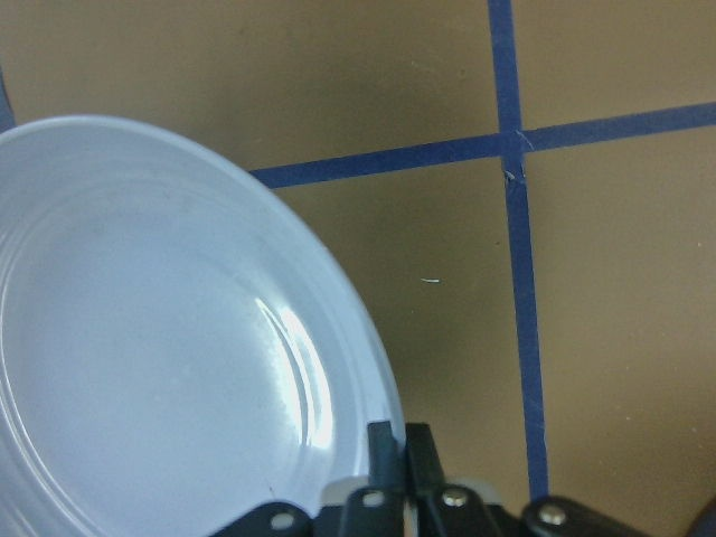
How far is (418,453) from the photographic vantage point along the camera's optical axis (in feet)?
0.448

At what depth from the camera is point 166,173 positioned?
0.537 feet

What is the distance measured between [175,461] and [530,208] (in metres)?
0.182

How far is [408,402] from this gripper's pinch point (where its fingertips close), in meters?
0.104

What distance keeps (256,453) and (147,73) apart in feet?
0.581

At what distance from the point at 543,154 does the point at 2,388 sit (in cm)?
23.7

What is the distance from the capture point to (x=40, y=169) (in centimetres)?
16.3

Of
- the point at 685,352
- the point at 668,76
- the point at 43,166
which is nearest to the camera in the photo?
the point at 43,166

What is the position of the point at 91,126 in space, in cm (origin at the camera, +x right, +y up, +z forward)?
(-8.1, 4.3, 15.7)

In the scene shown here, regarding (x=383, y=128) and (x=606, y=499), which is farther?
(x=606, y=499)

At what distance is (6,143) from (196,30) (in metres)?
0.110

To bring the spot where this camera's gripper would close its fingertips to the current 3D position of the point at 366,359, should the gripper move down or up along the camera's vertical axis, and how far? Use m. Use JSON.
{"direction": "up", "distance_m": 0.029}

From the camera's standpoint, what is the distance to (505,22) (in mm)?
223

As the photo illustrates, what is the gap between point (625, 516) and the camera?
266 mm

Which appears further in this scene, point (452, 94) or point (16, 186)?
point (452, 94)

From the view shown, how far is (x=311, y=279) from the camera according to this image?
0.170m

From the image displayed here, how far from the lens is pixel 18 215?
171 mm

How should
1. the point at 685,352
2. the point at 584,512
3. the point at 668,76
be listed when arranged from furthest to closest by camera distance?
the point at 685,352, the point at 668,76, the point at 584,512

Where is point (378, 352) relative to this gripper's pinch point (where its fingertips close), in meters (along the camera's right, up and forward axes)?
(-0.006, 0.031, 0.001)

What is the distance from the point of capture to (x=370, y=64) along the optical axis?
0.758 feet

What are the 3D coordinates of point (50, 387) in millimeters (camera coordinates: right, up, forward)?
(-113, -43, 189)

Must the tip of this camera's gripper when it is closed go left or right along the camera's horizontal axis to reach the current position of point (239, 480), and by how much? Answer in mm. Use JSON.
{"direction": "left", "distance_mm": 55}

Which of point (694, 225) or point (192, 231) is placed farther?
point (694, 225)

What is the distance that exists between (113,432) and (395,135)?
16.7cm

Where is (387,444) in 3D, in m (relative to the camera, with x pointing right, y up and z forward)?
(0.007, -0.048, 0.141)

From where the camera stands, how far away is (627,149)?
22.9cm

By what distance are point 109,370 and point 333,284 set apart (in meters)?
0.089
